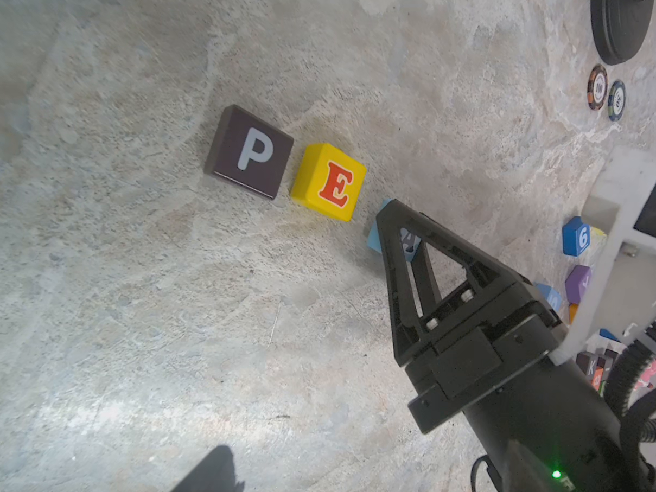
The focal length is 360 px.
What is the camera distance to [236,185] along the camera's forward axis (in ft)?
0.535

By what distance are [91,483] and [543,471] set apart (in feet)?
0.585

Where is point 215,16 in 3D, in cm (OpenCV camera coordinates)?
(-4.6, -8.9, 16.0)

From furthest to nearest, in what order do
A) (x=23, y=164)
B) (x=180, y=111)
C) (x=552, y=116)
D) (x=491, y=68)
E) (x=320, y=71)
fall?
(x=552, y=116) > (x=491, y=68) > (x=320, y=71) > (x=180, y=111) > (x=23, y=164)

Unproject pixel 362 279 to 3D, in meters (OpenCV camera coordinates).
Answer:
(0.022, 0.020, 0.224)

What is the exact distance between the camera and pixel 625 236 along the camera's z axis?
137 mm

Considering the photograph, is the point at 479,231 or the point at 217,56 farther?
the point at 479,231

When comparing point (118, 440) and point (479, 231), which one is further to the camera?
point (479, 231)

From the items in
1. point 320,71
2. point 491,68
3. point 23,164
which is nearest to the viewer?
point 23,164

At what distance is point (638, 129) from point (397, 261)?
0.440 metres

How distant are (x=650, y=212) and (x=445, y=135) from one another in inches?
5.17

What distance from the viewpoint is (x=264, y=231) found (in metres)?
0.187

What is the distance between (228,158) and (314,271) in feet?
0.246

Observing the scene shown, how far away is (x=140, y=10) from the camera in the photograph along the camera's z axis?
0.147 meters

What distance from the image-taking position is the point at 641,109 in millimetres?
407

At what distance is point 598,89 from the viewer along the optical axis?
13.22 inches

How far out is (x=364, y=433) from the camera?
9.72 inches

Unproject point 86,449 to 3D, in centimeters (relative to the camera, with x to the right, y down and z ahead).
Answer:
(-9.8, 7.9, 16.3)

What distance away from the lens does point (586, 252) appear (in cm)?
39.0

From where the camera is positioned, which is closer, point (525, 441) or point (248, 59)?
point (525, 441)

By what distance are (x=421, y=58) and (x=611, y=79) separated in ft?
0.940

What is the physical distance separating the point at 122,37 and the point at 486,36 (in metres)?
0.221

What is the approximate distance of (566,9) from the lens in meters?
0.290
